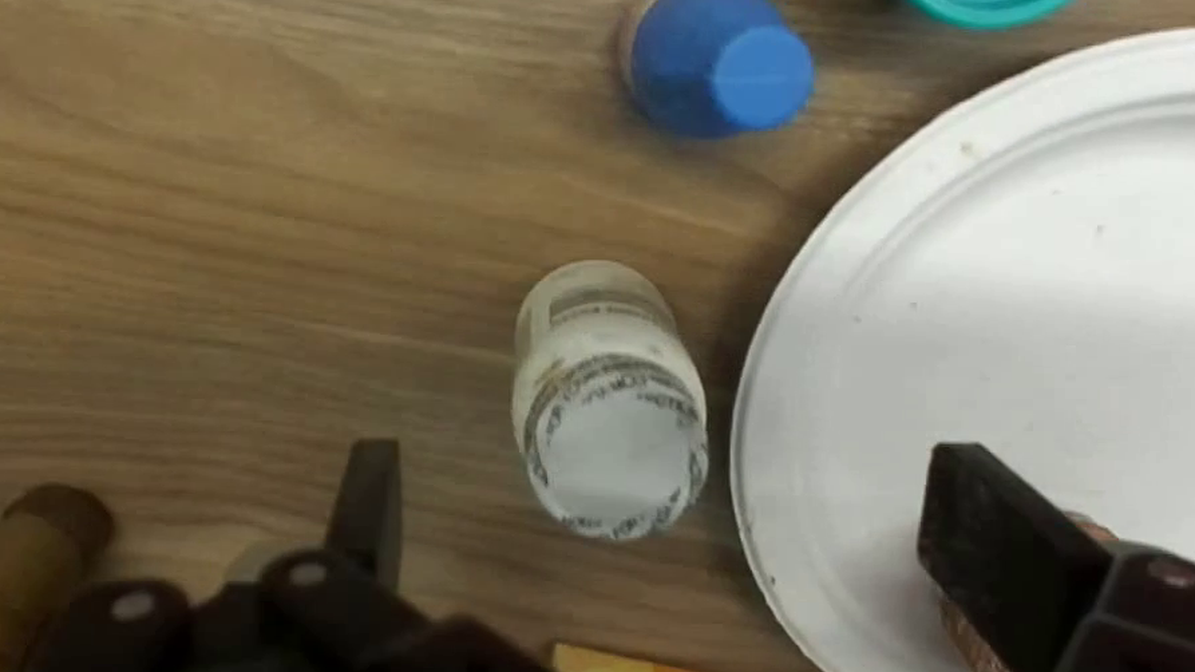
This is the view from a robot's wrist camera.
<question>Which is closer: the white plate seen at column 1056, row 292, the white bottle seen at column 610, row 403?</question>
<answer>The white bottle</answer>
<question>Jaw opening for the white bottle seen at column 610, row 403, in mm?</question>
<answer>43 millimeters</answer>
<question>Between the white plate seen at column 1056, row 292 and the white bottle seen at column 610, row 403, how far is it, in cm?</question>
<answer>15.5 centimeters</answer>
